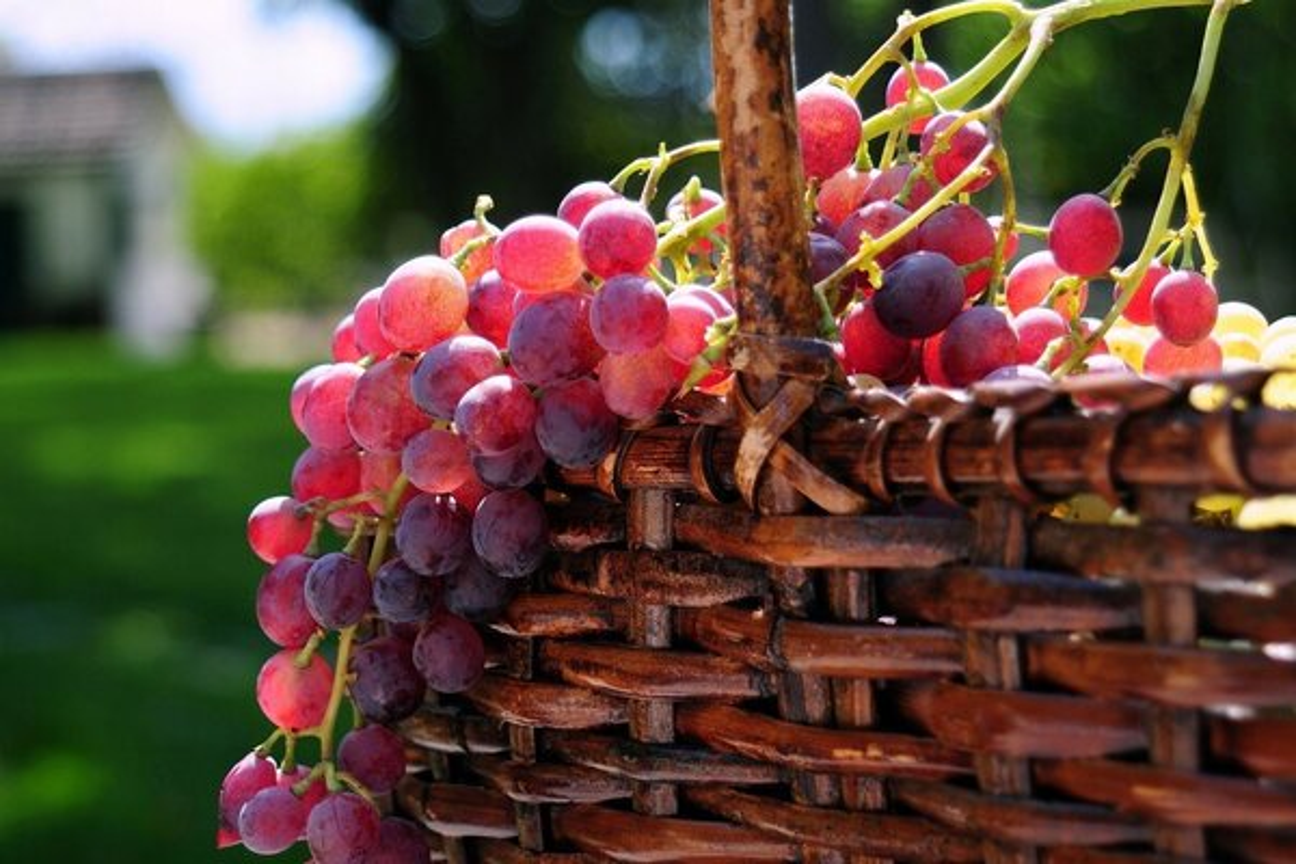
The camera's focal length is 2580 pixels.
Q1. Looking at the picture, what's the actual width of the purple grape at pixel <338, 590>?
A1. 1.7 centimeters

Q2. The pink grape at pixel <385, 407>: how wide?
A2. 1.9 centimeters

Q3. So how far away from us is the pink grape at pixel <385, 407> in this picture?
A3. 59.6 centimeters

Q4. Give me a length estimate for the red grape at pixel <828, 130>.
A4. 2.1 centimeters

